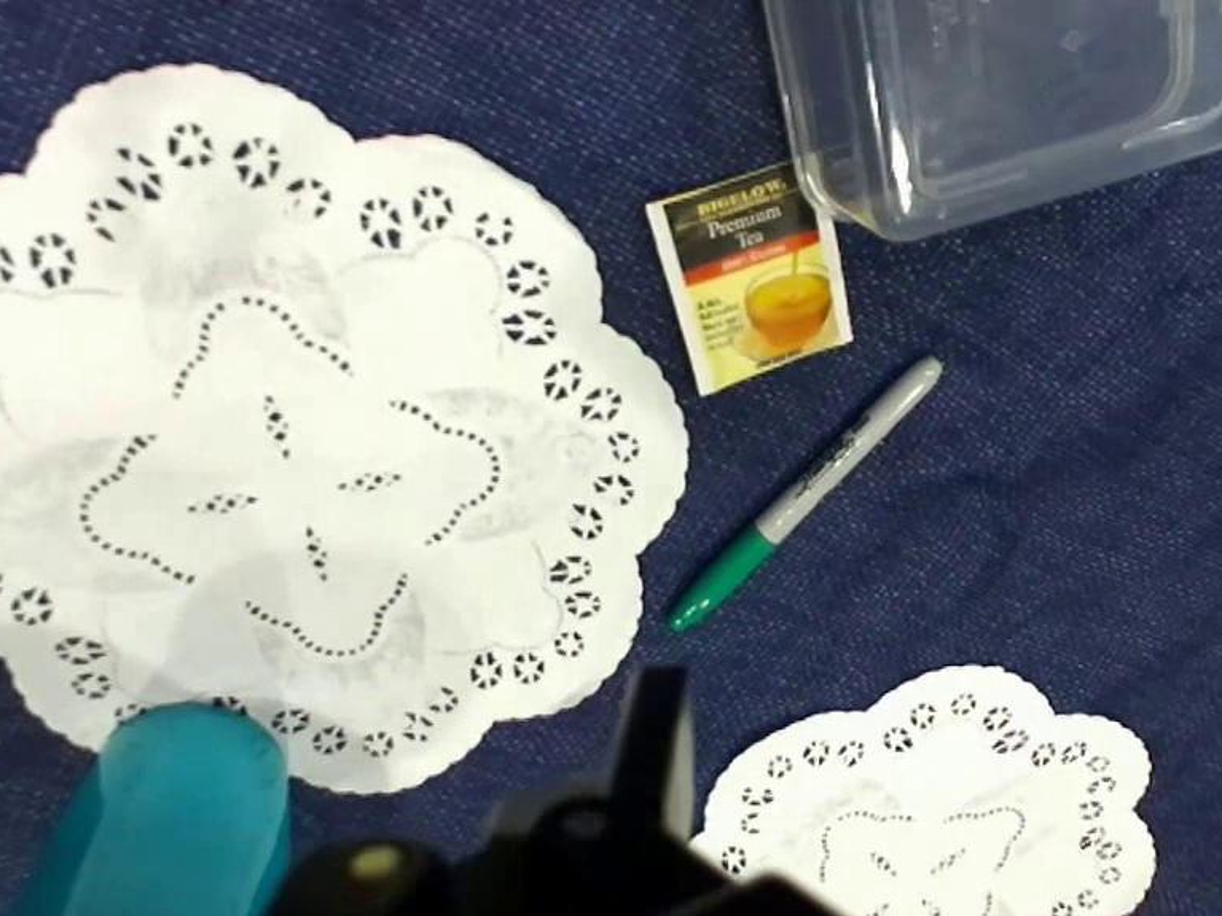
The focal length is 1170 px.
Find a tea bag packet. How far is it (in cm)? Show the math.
Position in the image: (741, 233)
Opposite edges: (728, 181), (780, 363)
Apparent span = sqrt((780 - 728)**2 + (363 - 181)**2) = 189 px
Actual span ~ 6.0 cm
Depth = focal length * actual span / apparent span = 1170 * 6.0 / 189 = 37.1 cm
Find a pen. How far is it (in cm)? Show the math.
Position in the image: (754, 544)
Opposite edges: (672, 629), (935, 358)
Apparent span = sqrt((935 - 672)**2 + (629 - 358)**2) = 378 px
Actual span ~ 13.3 cm
Depth = focal length * actual span / apparent span = 1170 * 13.3 / 378 = 41.2 cm
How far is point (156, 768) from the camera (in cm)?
37.0
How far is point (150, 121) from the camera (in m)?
0.31
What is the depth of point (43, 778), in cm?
40.6
